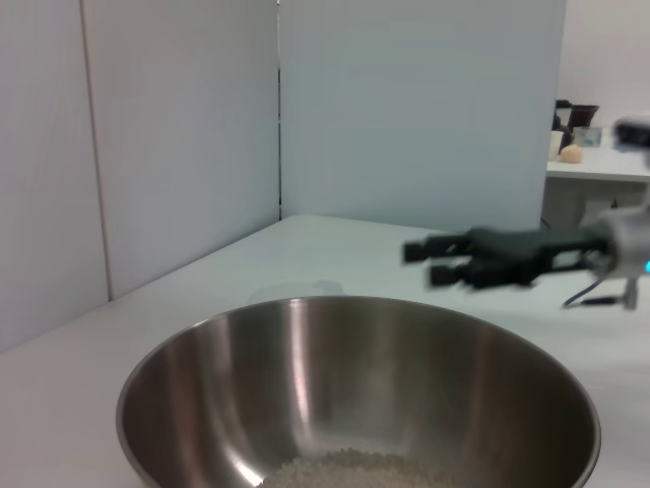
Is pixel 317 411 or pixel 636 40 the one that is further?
pixel 636 40

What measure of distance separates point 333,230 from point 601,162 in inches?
47.03

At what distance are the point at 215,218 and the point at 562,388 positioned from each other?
563 mm

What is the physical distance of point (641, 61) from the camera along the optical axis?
7.918 feet

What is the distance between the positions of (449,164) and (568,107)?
1.443 m

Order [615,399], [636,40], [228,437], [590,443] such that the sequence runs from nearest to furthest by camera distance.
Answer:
1. [590,443]
2. [228,437]
3. [615,399]
4. [636,40]

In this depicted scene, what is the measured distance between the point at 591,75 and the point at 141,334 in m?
2.410

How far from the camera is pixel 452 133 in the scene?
882 mm

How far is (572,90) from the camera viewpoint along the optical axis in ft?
8.251

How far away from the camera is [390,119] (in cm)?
90.0

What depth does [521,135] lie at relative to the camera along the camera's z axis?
85.9cm

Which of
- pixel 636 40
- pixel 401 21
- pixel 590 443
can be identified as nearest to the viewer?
pixel 590 443

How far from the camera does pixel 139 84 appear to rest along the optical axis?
0.627 metres

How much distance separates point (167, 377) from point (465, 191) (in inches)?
26.06

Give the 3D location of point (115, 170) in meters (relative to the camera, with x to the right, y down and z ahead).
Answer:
(-0.199, -0.075, 0.609)

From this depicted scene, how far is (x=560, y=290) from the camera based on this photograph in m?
0.671

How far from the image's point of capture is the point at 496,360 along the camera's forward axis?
1.154 ft

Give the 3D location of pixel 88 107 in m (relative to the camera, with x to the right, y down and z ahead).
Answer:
(-0.208, -0.127, 0.567)

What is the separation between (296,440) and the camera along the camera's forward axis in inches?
15.11

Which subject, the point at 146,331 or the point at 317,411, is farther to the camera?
the point at 146,331

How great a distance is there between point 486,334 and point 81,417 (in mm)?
277

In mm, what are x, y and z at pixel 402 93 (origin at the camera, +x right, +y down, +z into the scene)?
(120, -219, 885)
